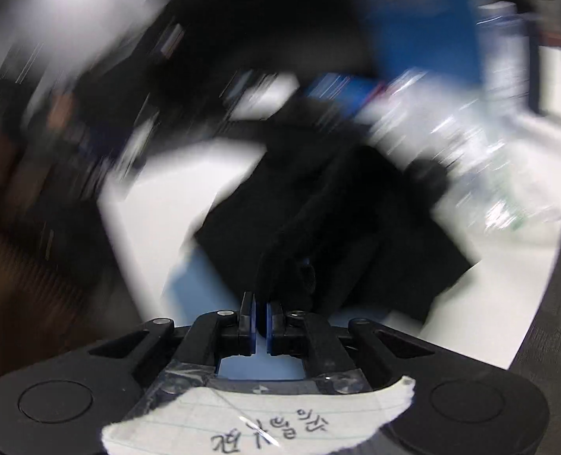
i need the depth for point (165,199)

689 mm

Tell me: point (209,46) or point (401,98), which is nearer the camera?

Point (401,98)

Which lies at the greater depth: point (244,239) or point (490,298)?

Point (244,239)

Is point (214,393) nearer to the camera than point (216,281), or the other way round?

Point (214,393)

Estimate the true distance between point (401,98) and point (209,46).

477 mm

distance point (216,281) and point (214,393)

380 mm

